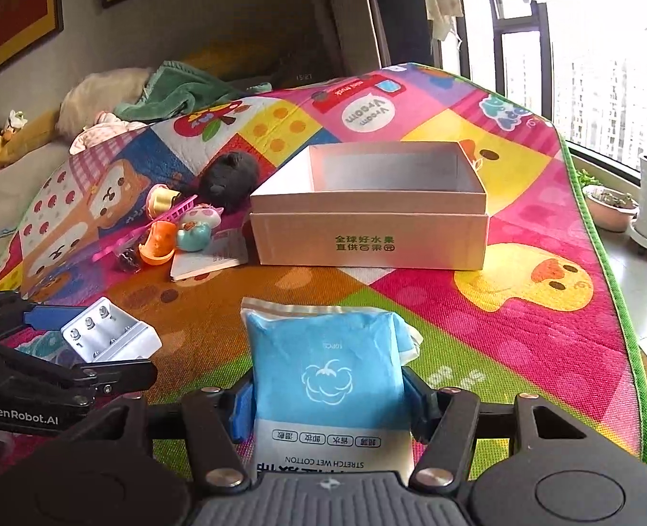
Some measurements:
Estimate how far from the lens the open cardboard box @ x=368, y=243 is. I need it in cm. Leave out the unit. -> 29.1
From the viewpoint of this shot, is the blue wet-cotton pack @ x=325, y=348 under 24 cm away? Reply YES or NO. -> YES
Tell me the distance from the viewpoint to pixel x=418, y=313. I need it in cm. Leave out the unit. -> 24.6
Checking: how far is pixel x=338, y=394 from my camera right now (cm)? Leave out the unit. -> 11.0
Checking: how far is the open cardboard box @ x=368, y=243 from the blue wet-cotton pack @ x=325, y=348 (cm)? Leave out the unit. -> 18.1
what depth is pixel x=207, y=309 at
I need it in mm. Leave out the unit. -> 282
